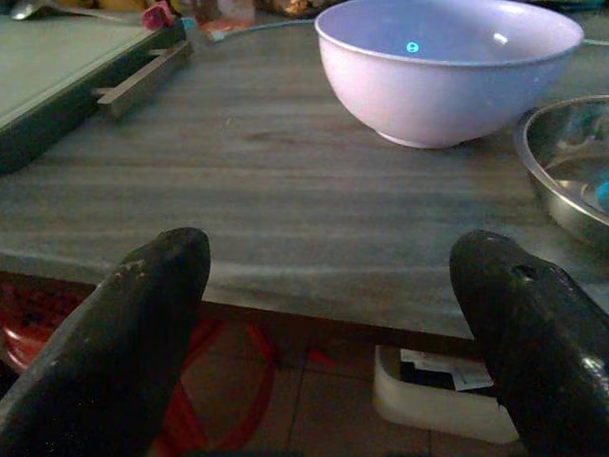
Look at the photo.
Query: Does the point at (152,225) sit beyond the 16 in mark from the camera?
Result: No.
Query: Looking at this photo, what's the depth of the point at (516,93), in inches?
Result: 6.8
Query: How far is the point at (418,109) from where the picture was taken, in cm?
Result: 18.3
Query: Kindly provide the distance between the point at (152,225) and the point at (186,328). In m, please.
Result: 0.110
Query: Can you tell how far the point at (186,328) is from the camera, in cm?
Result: 8.5
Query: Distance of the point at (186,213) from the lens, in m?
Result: 0.188
